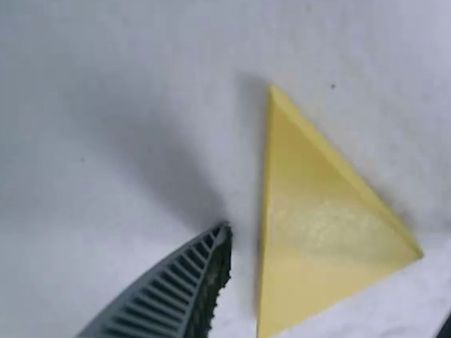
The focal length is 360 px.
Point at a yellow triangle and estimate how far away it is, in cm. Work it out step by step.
Pixel: (321, 226)
Opposite edges: (261, 213), (402, 220)
Span in the image = sqrt((402 - 261)^2 + (220 - 213)^2) = 141 px
Physical span: about 4.3 cm
Depth = focal length * physical span / span in the image = 360 * 4.3 / 141 = 11.0 cm
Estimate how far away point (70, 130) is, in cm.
9.9
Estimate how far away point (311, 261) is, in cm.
12.1
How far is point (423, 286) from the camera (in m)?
0.125
